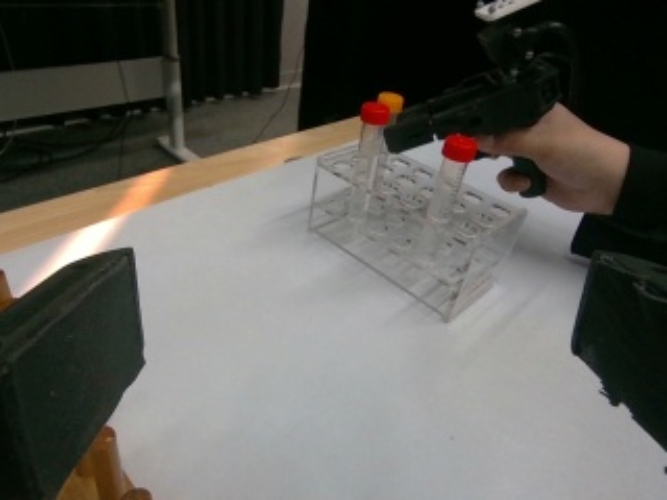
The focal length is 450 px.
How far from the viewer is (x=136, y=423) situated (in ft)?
0.790

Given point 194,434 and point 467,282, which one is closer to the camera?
point 194,434

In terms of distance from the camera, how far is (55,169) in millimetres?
1686

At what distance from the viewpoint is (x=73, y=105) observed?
1.549m

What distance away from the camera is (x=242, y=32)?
2345 mm

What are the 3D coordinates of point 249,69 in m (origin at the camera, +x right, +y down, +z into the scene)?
(-0.472, -1.004, 2.500)

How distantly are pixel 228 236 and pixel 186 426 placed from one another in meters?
0.188

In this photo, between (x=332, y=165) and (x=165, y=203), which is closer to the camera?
(x=332, y=165)

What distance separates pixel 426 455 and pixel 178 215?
29.2 cm

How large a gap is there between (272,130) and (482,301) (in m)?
2.038

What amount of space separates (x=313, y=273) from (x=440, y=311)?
103mm

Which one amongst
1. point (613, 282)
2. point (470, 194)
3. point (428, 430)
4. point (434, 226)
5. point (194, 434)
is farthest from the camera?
point (470, 194)

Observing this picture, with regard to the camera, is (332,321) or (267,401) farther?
(332,321)

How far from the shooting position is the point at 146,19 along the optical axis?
1965 mm

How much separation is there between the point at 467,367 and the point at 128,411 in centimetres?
21.4

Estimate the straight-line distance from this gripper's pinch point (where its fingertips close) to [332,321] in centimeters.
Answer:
21.7

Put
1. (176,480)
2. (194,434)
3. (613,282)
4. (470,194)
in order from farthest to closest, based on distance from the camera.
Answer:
1. (470,194)
2. (194,434)
3. (176,480)
4. (613,282)

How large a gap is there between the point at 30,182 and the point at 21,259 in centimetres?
154.7

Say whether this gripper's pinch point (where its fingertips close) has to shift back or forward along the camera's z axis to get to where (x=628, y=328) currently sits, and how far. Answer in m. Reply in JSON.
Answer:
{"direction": "back", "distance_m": 0.038}

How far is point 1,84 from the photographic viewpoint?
136.7cm

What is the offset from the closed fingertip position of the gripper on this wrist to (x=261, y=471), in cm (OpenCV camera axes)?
(-4.2, 10.6, 11.6)

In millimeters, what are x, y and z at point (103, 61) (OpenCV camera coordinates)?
(-996, -816, 1907)

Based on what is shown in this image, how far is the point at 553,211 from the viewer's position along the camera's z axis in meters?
0.514

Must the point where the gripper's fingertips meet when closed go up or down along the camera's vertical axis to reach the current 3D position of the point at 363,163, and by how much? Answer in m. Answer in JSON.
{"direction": "up", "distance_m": 0.076}

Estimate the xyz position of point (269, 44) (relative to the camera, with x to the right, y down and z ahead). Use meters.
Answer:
(-0.358, -1.149, 2.515)

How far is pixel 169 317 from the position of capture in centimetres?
30.7

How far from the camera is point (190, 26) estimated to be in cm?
213.1
